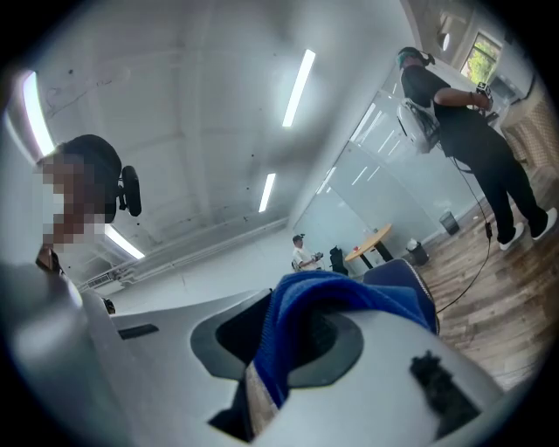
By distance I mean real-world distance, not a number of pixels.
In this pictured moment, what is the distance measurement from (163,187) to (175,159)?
70.0 cm

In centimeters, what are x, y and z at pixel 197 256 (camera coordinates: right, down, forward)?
(-220.5, 84.0, 305.1)

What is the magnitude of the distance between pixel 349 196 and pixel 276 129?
89.63 inches

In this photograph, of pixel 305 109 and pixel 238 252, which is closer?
pixel 305 109

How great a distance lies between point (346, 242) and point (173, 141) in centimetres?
420.1

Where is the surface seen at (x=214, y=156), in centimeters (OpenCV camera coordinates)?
(-145.0, -144.7, 245.8)

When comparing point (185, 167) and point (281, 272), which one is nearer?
point (185, 167)

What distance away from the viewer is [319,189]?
3.210m

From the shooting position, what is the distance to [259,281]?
3.546 m

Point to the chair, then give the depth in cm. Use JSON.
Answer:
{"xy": [399, 274], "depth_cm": 46.3}

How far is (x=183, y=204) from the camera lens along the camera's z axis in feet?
9.382

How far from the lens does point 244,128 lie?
231.9cm

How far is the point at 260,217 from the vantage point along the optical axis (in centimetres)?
459.0

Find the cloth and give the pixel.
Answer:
[325, 284]

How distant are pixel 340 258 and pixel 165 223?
460.9cm

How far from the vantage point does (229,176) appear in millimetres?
3092

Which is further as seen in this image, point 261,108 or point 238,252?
point 238,252

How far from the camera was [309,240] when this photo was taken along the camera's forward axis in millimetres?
4100

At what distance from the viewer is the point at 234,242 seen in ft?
11.916
